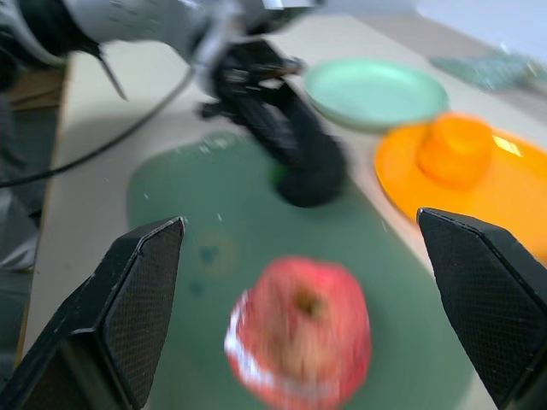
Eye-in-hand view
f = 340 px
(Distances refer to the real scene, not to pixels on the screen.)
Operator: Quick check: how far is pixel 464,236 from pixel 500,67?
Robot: about 0.609 m
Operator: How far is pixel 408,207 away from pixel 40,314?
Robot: about 0.303 m
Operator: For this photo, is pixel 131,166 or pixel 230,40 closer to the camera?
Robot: pixel 230,40
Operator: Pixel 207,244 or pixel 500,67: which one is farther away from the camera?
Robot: pixel 500,67
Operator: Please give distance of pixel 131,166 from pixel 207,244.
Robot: about 0.137 m
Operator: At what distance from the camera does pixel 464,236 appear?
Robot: about 0.078 m
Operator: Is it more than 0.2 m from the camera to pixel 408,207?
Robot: yes
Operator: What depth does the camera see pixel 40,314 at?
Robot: about 0.228 m
